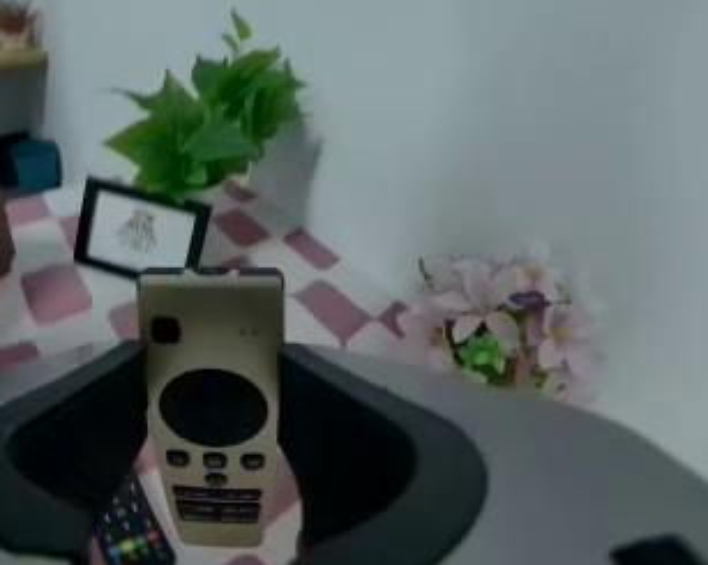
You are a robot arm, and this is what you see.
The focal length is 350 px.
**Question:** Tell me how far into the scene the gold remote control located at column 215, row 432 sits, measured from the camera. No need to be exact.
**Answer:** 108 mm

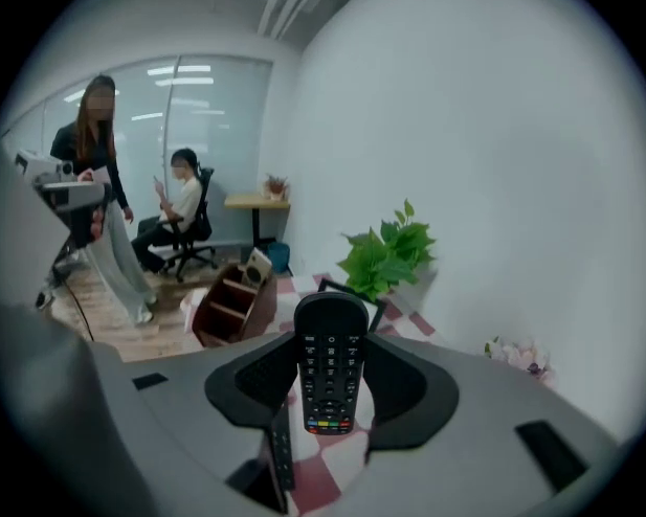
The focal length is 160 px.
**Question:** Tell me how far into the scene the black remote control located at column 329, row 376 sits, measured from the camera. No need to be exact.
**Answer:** 91 mm

